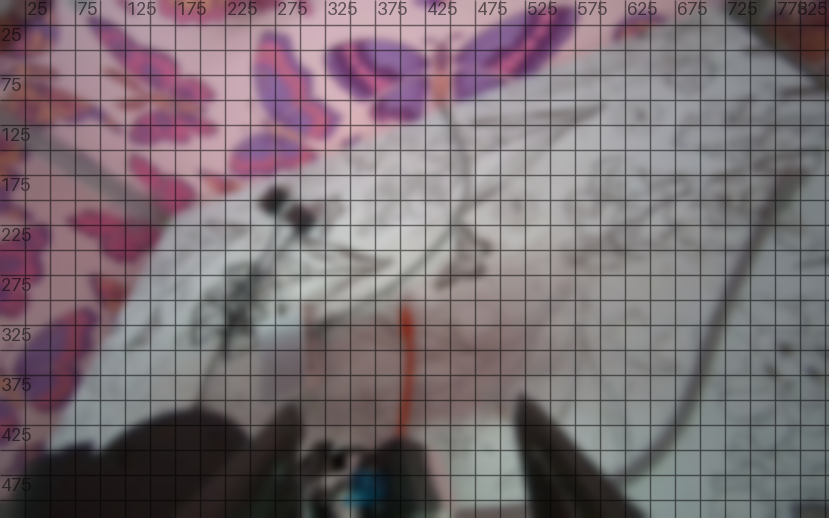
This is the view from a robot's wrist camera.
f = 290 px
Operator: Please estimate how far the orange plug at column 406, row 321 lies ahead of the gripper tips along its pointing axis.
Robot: 19.9 cm
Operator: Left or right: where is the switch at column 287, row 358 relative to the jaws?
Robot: left
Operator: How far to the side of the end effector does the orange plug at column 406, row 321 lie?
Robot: right: 0.3 cm
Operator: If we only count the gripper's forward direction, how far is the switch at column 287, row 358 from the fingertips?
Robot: 20.1 cm
